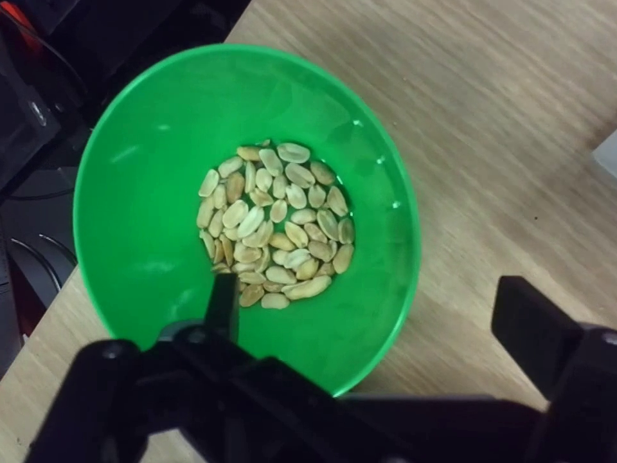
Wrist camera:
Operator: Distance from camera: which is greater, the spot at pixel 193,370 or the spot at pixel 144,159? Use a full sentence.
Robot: Ranking the spot at pixel 193,370 and the spot at pixel 144,159 by depth, the farther comes out as the spot at pixel 144,159.
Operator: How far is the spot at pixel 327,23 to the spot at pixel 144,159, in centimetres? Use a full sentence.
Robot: A straight line from the spot at pixel 327,23 to the spot at pixel 144,159 would be 11.8 centimeters long.
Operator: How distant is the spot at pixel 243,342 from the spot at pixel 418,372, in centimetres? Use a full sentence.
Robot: The spot at pixel 418,372 and the spot at pixel 243,342 sit about 9.8 centimeters from each other.
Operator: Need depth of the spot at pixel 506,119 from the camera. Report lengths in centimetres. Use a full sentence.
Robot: The picture puts the spot at pixel 506,119 at a depth of 23.5 centimeters.
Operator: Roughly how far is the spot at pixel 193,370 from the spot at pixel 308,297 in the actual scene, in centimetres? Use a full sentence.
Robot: Between the spot at pixel 193,370 and the spot at pixel 308,297, the distance is 16.0 centimeters.
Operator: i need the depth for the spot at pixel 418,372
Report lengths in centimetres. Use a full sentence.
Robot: From the lens, the spot at pixel 418,372 is about 26.3 centimeters away.
